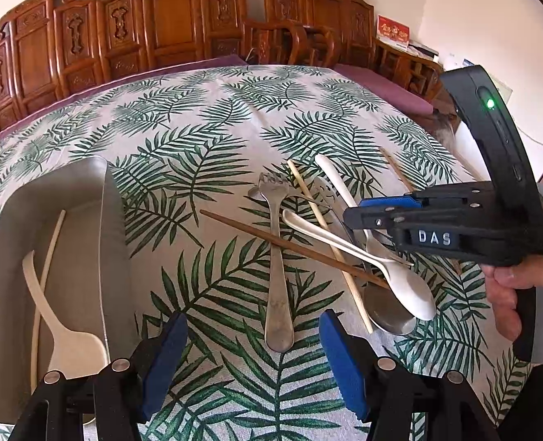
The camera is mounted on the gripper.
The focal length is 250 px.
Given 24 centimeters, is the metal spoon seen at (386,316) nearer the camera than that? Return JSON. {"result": true}
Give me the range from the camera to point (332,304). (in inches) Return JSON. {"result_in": 6.7}
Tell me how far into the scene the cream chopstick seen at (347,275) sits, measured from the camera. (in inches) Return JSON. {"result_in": 7.4}
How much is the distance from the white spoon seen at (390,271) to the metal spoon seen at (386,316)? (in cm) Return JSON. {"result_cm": 3.5}
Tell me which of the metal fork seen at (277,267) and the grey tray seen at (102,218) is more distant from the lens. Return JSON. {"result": "metal fork"}
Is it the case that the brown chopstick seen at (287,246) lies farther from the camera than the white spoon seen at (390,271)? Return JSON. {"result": true}
